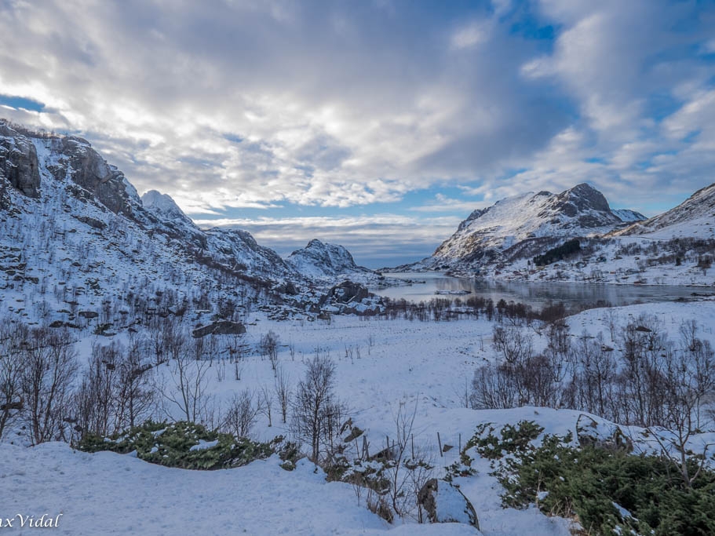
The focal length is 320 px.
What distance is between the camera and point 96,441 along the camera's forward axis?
9561mm

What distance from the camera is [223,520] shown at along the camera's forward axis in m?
6.87

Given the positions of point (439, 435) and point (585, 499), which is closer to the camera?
point (585, 499)

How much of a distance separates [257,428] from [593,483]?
2266cm

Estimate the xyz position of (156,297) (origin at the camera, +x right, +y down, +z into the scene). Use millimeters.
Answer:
(-44546, 6544, 69743)

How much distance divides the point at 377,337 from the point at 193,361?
3495 centimetres

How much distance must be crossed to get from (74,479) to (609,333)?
189ft

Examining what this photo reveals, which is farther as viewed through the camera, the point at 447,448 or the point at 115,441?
the point at 447,448

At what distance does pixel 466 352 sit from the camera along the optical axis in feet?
157

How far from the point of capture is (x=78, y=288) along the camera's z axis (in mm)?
60097

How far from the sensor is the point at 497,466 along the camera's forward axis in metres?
12.7

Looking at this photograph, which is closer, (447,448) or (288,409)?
(447,448)

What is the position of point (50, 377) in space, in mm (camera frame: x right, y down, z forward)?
(-25344, 9107, 25815)

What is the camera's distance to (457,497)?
8.01 m

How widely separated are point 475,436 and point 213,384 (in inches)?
1103

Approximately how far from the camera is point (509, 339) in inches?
1995

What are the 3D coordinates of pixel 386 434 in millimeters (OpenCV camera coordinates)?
(1920, 11211, 21461)

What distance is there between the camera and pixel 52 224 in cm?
7686

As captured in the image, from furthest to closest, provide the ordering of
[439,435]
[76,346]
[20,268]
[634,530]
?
[20,268] > [76,346] > [439,435] > [634,530]

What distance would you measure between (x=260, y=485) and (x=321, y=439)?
14.2m

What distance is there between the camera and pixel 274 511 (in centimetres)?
760

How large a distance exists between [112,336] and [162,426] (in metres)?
49.5

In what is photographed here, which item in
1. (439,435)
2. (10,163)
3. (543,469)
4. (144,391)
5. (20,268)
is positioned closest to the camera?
(543,469)
